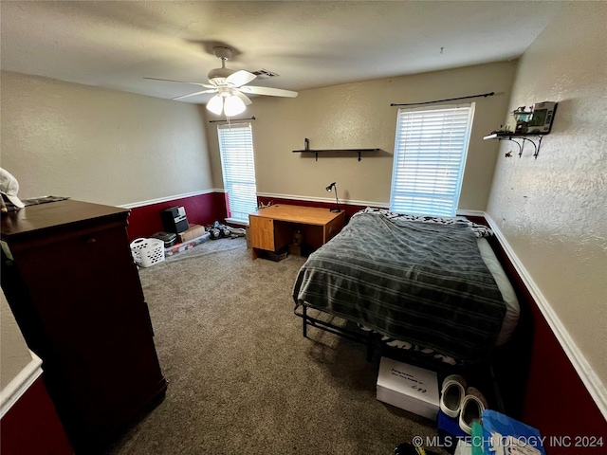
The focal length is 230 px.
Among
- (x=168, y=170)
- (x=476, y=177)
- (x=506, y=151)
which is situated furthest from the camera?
(x=168, y=170)

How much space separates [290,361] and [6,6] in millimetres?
2779

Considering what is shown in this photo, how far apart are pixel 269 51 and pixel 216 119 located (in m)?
2.60

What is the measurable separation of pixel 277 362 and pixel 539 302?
1647mm

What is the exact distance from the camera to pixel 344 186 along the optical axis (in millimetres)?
3430

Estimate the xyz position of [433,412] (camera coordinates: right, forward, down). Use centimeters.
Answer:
(76, 136, 109)

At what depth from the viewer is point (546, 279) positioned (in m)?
1.12

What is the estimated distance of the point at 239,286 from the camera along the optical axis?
112 inches

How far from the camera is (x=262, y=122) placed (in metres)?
3.80

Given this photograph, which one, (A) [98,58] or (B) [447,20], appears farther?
(A) [98,58]

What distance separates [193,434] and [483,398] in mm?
1654

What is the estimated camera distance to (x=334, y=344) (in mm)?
1963

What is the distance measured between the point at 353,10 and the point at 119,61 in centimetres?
212

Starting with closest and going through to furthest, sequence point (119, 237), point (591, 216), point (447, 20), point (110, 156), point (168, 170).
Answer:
1. point (591, 216)
2. point (119, 237)
3. point (447, 20)
4. point (110, 156)
5. point (168, 170)

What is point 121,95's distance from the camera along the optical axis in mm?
3172

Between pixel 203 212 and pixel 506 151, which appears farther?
pixel 203 212

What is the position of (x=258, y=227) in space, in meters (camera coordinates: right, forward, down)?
(-0.65, 3.38, 0.01)

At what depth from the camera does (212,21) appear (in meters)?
1.52

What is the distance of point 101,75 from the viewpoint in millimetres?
2506

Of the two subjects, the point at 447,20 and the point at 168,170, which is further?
the point at 168,170

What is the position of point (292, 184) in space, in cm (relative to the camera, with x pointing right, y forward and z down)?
(-18, 385, -71)

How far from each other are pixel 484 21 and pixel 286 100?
2485 mm

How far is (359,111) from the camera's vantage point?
3084 millimetres
